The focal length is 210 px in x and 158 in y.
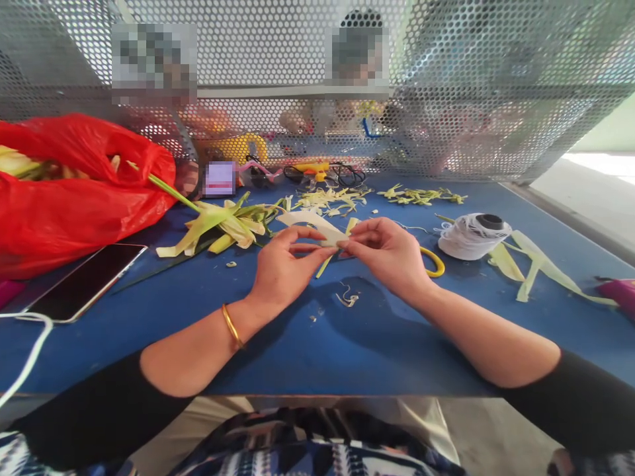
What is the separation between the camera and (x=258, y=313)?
20.2 cm

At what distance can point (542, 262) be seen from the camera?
0.366 meters

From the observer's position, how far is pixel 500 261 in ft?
1.158

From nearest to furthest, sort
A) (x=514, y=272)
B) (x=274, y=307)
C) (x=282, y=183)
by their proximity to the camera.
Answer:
(x=274, y=307) < (x=514, y=272) < (x=282, y=183)

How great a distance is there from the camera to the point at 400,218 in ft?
1.525

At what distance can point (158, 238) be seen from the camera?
1.308 feet

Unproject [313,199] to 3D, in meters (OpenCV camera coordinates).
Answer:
(-0.010, -0.123, 0.500)

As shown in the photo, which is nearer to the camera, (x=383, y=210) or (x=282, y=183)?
(x=383, y=210)

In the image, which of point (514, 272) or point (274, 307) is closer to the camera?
point (274, 307)

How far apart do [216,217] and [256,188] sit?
0.663 feet

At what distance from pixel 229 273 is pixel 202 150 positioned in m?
0.471

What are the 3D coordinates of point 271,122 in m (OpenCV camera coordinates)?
(-0.212, -0.701, 0.944)

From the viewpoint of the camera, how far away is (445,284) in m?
0.330

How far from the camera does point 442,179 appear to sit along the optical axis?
0.614 m

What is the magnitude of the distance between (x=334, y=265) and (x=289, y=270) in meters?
0.144

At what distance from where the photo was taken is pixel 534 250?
38.7 centimetres

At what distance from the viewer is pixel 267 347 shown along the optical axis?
0.253 metres

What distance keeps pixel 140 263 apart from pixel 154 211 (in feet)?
0.390

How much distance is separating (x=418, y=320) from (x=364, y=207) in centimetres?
31.4

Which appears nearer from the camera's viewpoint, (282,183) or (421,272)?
(421,272)

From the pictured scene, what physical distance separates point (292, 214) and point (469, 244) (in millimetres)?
279

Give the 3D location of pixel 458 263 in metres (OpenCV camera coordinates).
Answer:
(0.239, 0.057, 0.365)

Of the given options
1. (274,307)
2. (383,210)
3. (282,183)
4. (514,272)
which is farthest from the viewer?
(282,183)
